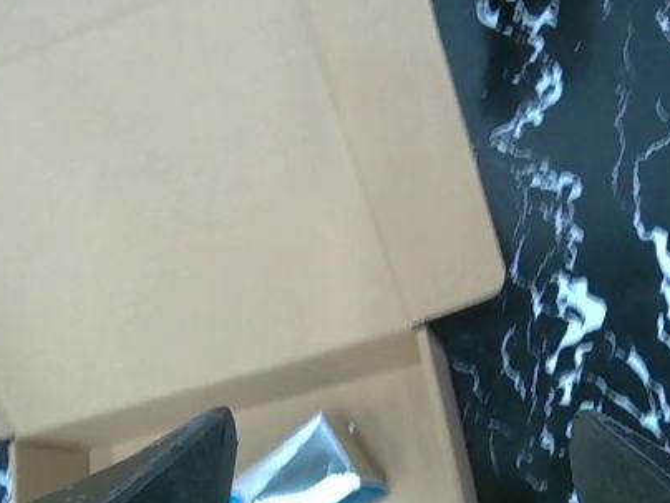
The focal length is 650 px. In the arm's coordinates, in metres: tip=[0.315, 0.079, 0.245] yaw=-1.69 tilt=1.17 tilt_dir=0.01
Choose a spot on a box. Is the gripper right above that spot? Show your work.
Box: at (174, 181)
Spot straight below the gripper: (523, 485)
Offset right in the image ≈ -0.148 m
Offset up in the image ≈ 0.142 m
Image right, in the arm's axes = (cos(yaw), sin(yaw)) = (cos(-1.69), sin(-1.69)) = (-0.119, -0.993)
Image up, in the arm's axes = (-sin(yaw), cos(yaw)) = (0.993, -0.119)
Move = offset right * image right + offset up * image up = -0.148 * (-0.119, -0.993) + 0.142 * (0.993, -0.119) = (0.159, 0.130) m
Goal = tip + move = (0.315, 0.079) + (0.159, 0.130) = (0.474, 0.209) m
Distance to move = sqrt(0.159^2 + 0.130^2) = 0.205 m
Lined up (within 0.02 m)? 0.205 >= 0.02, so no
